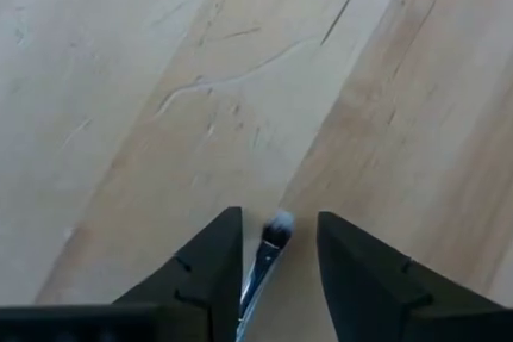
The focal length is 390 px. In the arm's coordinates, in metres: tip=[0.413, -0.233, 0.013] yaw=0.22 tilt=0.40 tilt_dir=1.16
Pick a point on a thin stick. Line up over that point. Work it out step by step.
Thin stick: pixel (266, 254)
Spot straight below the gripper: (283, 227)
Offset right in the picture ~ -0.007 m
Offset up in the picture ~ -0.006 m
Picture right, in the arm's axes = (cos(yaw), sin(yaw)) = (cos(0.22), sin(0.22)) = (0.976, 0.218)
Picture up, in the arm's axes = (-sin(yaw), cos(yaw)) = (-0.218, 0.976)
Move = offset right * picture right + offset up * picture up = -0.007 * (0.976, 0.218) + (-0.006) * (-0.218, 0.976) = (-0.006, -0.007) m
New position = tip + move = (0.413, -0.233) + (-0.006, -0.007) = (0.407, -0.240) m
Length of the move = sqrt((-0.006)**2 + (-0.007)**2) = 0.009 m
Already lined up (within 0.02 m)? 0.009 < 0.02, so yes
